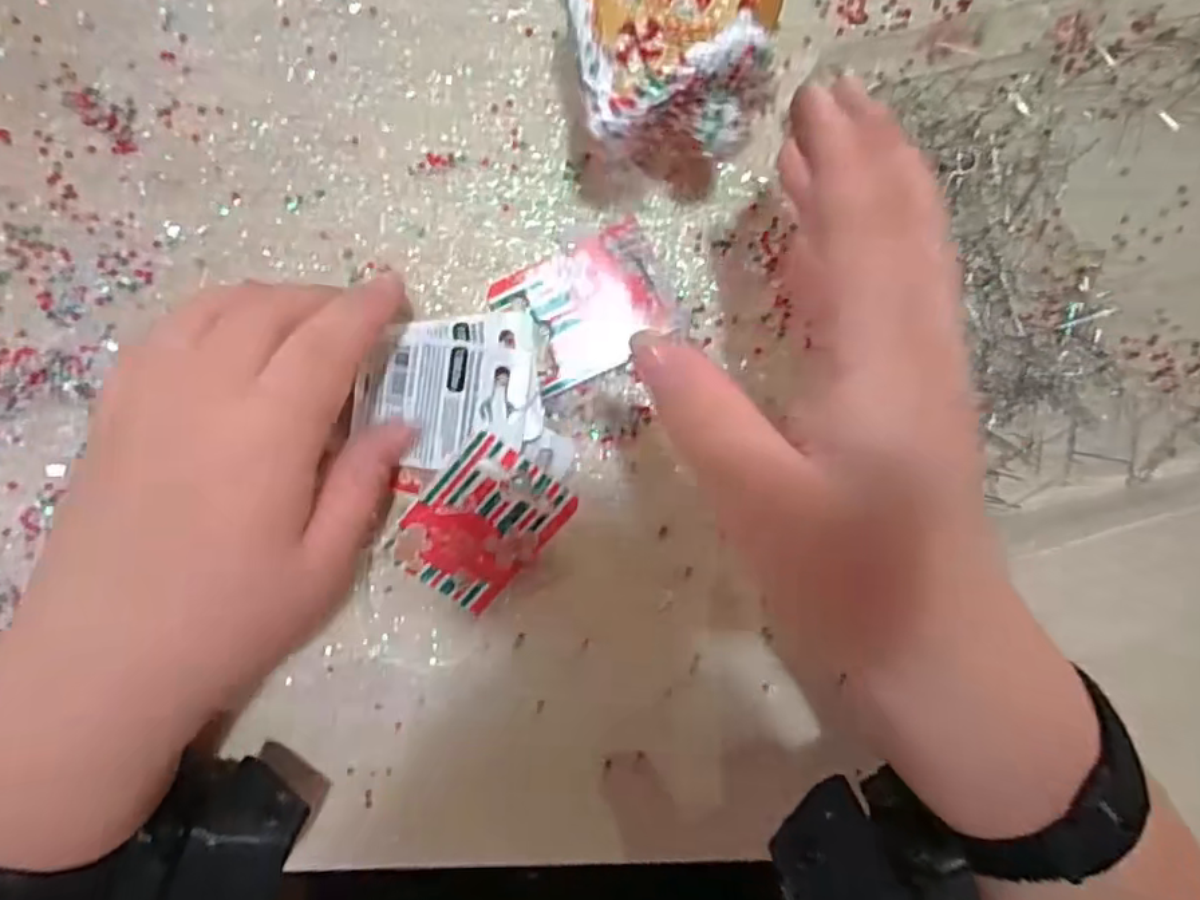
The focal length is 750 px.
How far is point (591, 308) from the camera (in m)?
0.263
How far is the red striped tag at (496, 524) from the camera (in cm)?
25.7
